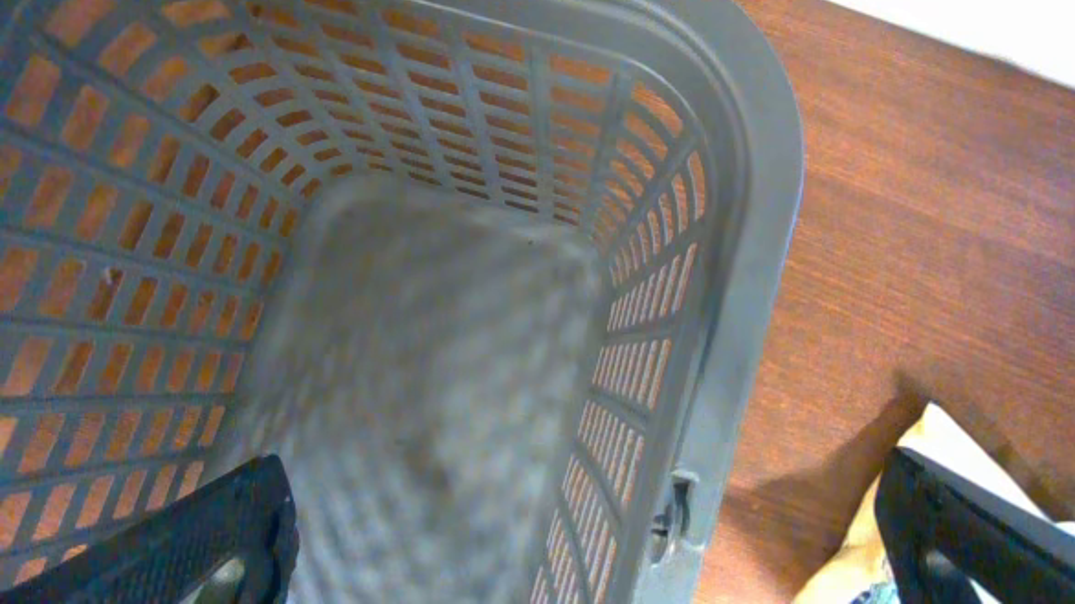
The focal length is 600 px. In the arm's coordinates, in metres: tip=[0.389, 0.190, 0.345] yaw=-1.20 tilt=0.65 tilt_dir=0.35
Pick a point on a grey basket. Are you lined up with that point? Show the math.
Grey basket: at (490, 116)
Spot straight below the gripper: (580, 413)
Gap right in the image ≈ -0.048 m
Gap up in the image ≈ 0.152 m
Image right, in the arm's axes = (cos(yaw), sin(yaw)) = (cos(-1.20), sin(-1.20)) = (0.362, -0.932)
Image up, in the arm's axes = (-sin(yaw), cos(yaw)) = (0.932, 0.362)
Move = gap right · image right + gap up · image up = -0.048 · (0.362, -0.932) + 0.152 · (0.932, 0.362) = (0.124, 0.100) m
Target = tip + move = (0.389, 0.190) + (0.124, 0.100) = (0.513, 0.290) m
Distance to move = √(0.124² + 0.100²) = 0.159 m
Lined up (within 0.02 m)? 0.159 ≥ 0.02, so no
